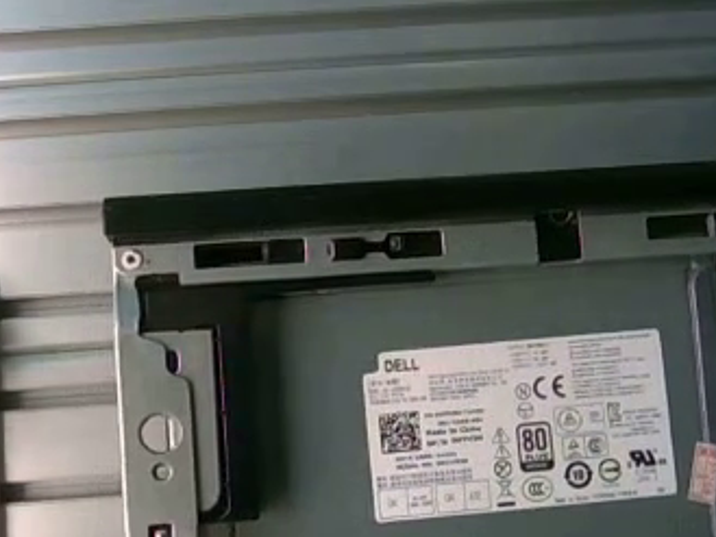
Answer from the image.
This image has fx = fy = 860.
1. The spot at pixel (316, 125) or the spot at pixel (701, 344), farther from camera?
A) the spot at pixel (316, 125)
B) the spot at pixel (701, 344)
A
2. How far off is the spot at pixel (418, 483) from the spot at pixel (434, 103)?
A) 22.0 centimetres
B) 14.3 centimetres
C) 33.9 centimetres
A
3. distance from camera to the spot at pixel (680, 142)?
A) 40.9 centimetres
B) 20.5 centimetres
A
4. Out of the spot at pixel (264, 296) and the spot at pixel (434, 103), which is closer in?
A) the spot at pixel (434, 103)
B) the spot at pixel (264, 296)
B
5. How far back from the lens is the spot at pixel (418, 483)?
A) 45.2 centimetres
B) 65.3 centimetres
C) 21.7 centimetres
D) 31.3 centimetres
C
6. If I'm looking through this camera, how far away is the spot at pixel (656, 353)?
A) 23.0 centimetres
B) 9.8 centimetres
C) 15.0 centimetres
A
